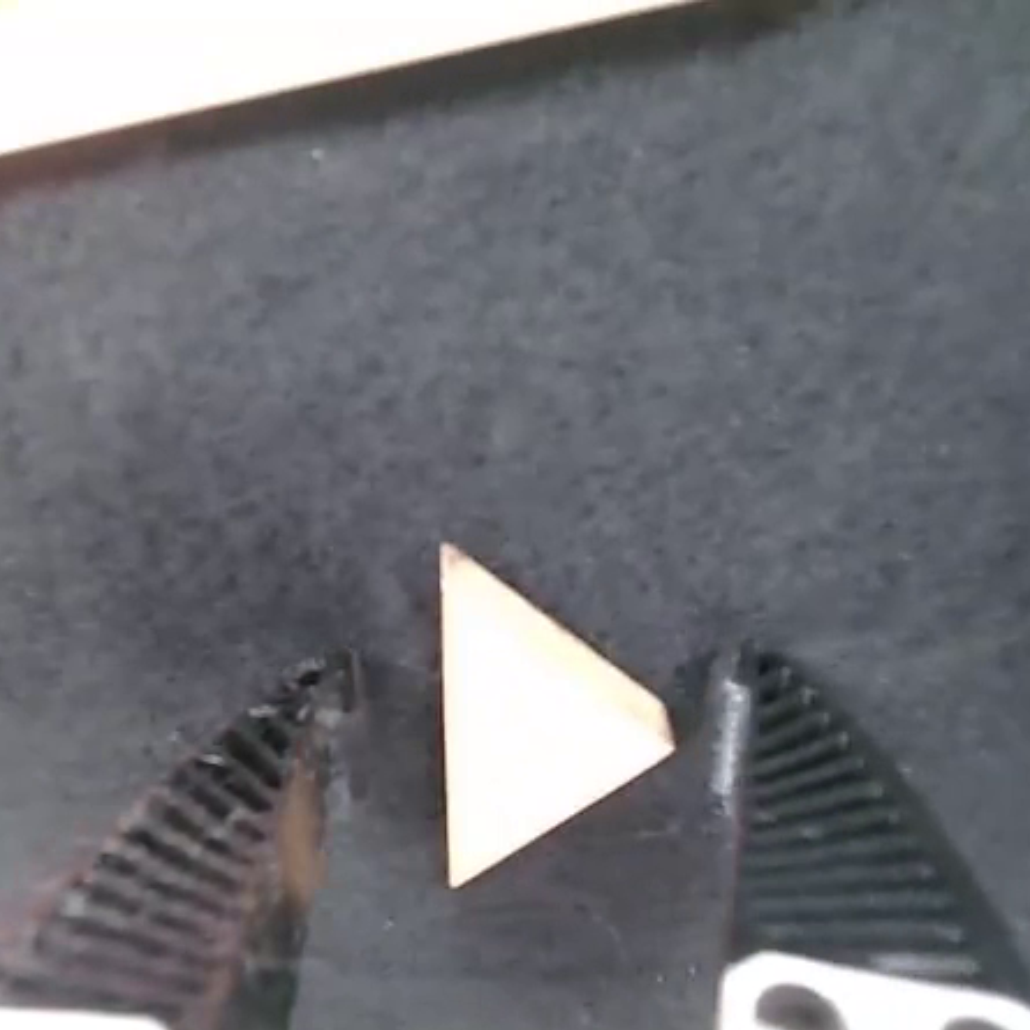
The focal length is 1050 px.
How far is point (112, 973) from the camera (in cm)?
8.2
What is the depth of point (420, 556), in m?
0.112
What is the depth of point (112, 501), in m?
0.112
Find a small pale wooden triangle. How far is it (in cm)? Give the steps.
Pixel: (547, 727)
Edges: (445, 715), (665, 708)
Span in pixels = √((665 - 445)² + (715 - 708)²) = 220 px
Real span ≈ 2.5 cm
Depth = focal length × real span / span in pixels = 1050 × 2.5 / 220 = 11.9 cm
